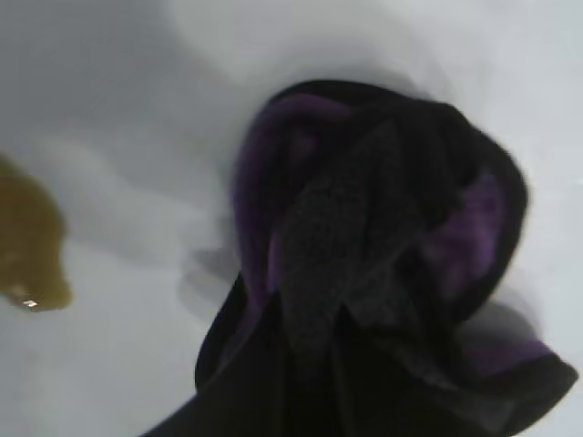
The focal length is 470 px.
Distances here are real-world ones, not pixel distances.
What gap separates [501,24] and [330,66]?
48 millimetres

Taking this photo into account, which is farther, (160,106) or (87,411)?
(87,411)

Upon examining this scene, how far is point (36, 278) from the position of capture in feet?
0.53

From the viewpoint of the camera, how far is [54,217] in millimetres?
155

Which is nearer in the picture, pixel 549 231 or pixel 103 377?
pixel 549 231

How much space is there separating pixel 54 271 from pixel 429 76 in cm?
13.7

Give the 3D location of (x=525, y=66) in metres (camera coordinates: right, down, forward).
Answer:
(0.064, -0.040, 0.132)

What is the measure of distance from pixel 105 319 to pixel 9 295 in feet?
0.11

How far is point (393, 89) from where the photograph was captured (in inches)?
5.35

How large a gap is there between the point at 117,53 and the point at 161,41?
0.045 feet

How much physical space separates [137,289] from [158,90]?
6.9cm

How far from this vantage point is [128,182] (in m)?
0.15

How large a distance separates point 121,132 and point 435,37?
97 mm

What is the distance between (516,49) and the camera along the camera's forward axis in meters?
0.13

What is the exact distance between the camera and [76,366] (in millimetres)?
177

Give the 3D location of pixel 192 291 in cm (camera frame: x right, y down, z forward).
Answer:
(-3.5, 2.9, 16.3)

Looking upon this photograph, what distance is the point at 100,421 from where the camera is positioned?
0.18 metres

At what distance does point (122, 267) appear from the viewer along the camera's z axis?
16.1 cm

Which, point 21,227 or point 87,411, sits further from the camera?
point 87,411

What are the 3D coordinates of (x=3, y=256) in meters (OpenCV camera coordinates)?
(-0.098, 0.016, 0.159)

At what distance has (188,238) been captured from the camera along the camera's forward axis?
0.512 ft
